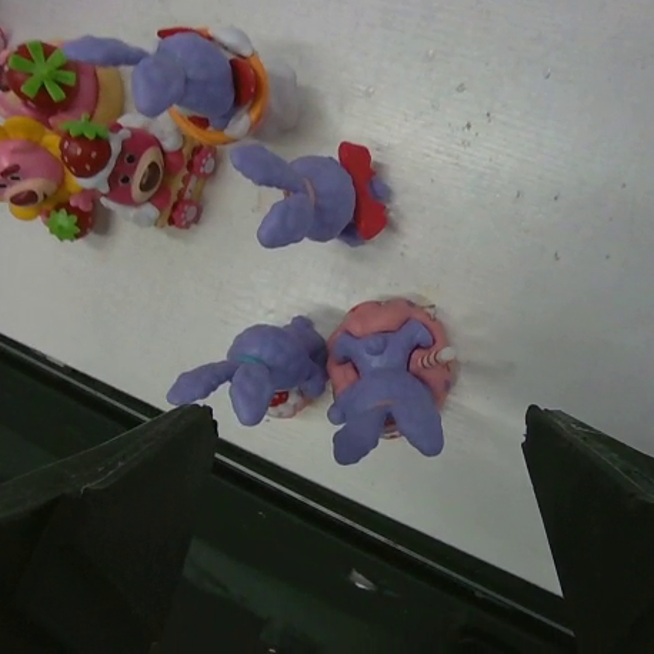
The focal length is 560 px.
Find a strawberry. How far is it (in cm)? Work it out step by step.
Pixel: (84, 150)
Endpoints: (85, 116), (85, 177)
Span in pixels = 177 - 116 = 61 px
True span: about 2.5 cm
Depth = focal length * true span / span in pixels = 560 * 2.5 / 61 = 23.0 cm
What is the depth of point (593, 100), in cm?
23.8
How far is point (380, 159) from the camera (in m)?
0.265
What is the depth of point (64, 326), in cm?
32.4
